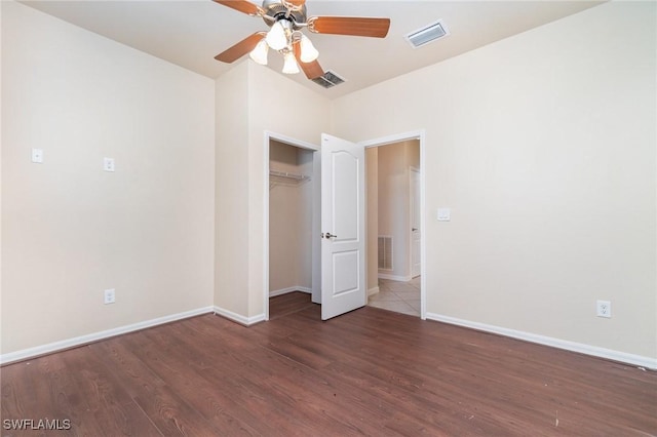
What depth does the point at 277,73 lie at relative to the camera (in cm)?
345

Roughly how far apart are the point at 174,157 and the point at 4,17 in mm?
1537

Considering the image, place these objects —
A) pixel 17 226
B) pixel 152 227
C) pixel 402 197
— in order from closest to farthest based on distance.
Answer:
pixel 17 226, pixel 152 227, pixel 402 197

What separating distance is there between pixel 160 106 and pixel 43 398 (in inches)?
106

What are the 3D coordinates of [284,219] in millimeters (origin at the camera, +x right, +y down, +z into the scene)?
(-681, 8, 4539)

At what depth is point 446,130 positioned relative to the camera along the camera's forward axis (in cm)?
318

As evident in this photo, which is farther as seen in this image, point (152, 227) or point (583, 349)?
point (152, 227)

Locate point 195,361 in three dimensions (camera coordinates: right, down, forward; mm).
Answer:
(-1050, 1131, 2297)

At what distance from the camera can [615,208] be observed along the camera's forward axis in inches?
91.1

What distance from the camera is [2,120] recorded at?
224cm

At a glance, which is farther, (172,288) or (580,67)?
(172,288)

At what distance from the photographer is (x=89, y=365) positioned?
7.29 ft

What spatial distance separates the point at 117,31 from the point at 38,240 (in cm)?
197

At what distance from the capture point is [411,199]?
18.5 ft

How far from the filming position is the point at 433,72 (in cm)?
326

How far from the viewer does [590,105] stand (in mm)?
2418

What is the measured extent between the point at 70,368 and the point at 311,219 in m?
3.09

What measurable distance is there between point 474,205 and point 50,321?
400 cm

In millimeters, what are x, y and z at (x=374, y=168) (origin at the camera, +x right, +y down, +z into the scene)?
(700, -763, 4457)

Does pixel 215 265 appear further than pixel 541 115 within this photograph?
Yes

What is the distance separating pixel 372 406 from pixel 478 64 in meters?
3.23

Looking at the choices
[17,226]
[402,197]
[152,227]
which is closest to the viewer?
[17,226]

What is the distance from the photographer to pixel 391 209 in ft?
18.7
